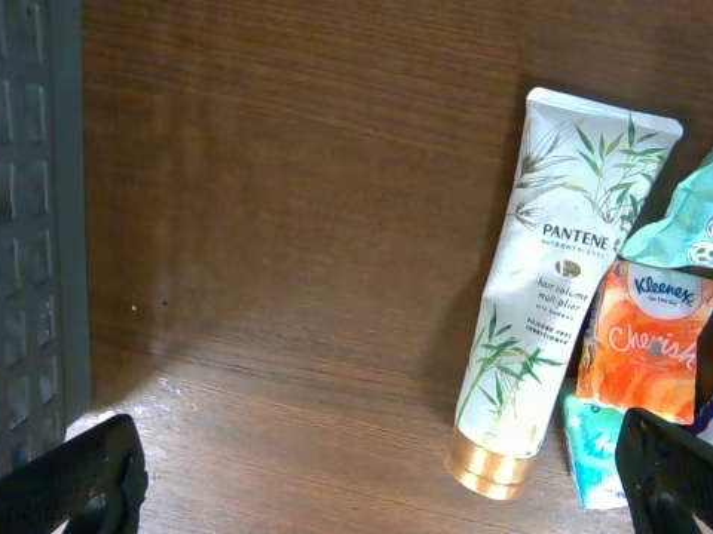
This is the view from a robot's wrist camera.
camera to the spot at (88, 94) distance pls
Reply in plain English.
Close to 11.5 inches.
Where along the depth axis is the spot at (55, 155), counting from the camera? Reply in plain English.
10.6 inches or so.
How far away does the spot at (535, 503) sit from the point where this was shot? Reply in plain English.
The camera is 12.0 inches from the spot at (535, 503).
please estimate depth for the spot at (63, 327)
Reply in plain English.
The spot at (63, 327) sits about 11.8 inches away.
I want to know how far the spot at (584, 341) is from the camera. Reply in plain English.
Estimated at 9.8 inches.
Guess how far the spot at (336, 410) is from the lens. Reply in plain English.
I'd estimate 12.3 inches.
